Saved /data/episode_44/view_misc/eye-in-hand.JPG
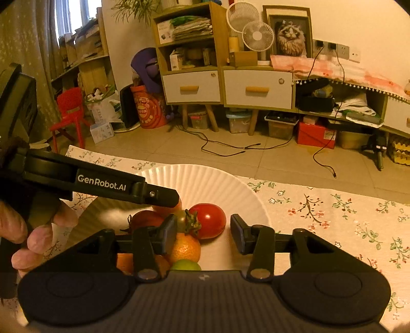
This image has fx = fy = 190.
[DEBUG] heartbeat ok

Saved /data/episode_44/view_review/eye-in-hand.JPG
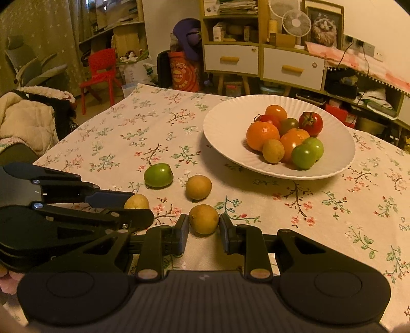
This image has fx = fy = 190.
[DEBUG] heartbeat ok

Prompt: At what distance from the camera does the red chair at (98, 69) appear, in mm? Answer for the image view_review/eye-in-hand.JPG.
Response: 1340 mm.

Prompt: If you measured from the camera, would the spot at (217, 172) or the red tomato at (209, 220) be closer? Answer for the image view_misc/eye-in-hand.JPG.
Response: The red tomato at (209, 220).

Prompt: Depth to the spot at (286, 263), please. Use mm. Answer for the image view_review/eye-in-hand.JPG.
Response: 68 mm.

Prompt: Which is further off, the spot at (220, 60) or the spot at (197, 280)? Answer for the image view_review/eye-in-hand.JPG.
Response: The spot at (220, 60).

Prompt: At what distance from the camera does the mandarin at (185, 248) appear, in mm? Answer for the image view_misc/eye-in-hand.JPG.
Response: 159 mm.

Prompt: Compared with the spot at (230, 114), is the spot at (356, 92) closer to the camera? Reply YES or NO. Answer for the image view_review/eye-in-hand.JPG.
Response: NO.

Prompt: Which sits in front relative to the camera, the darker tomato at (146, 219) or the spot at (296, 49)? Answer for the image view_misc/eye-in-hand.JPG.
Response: The darker tomato at (146, 219).

